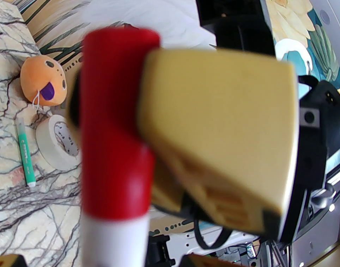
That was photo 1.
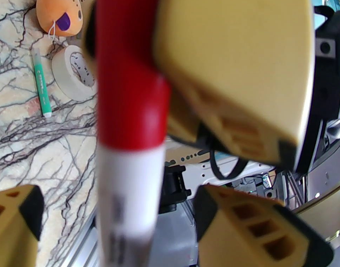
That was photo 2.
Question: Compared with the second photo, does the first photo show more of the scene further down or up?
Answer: Up

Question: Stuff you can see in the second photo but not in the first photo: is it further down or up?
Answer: Down

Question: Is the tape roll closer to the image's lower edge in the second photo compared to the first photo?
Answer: No

